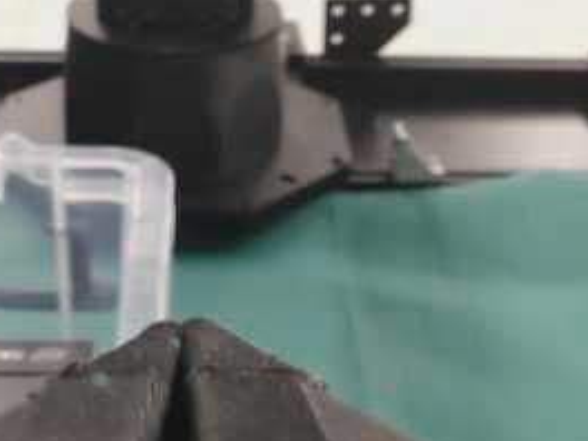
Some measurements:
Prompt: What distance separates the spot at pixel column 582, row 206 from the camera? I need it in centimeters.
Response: approx. 73.5 cm

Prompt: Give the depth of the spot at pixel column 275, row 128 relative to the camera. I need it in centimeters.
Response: approx. 72.3 cm

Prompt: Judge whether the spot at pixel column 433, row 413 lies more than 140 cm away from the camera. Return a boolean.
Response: false

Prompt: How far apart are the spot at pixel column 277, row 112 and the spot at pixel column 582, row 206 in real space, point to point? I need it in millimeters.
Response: approx. 161 mm

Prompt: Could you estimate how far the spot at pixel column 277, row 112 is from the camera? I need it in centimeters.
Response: approx. 72.3 cm

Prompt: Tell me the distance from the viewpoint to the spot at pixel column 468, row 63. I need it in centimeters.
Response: approx. 84.8 cm

